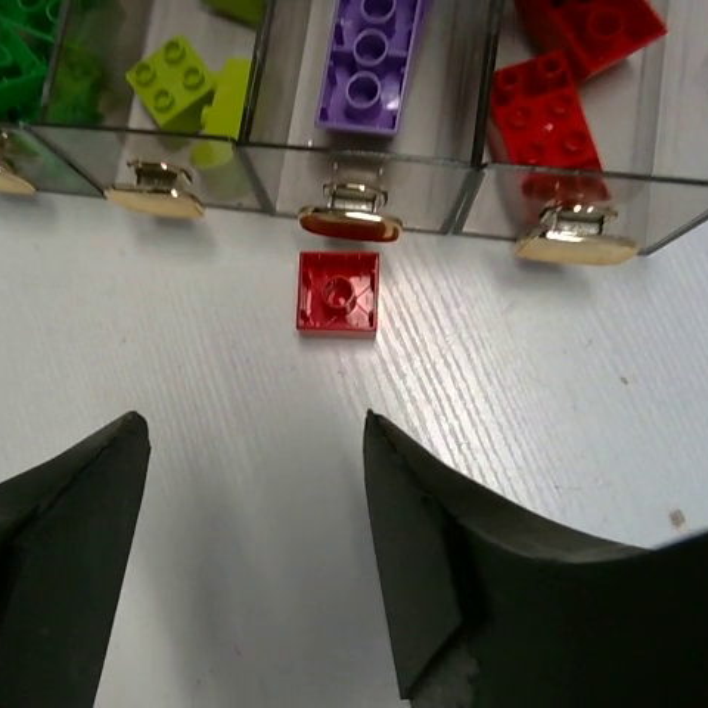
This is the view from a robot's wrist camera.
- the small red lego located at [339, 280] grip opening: 1.2 inches
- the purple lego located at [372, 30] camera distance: 8.4 inches
